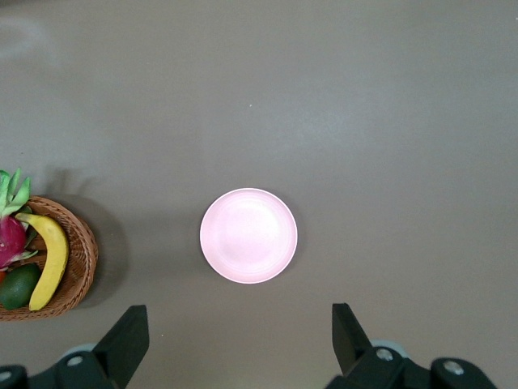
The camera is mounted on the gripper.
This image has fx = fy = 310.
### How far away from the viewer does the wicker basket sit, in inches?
25.8

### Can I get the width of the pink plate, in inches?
7.8

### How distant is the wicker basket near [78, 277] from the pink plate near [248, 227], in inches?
14.8

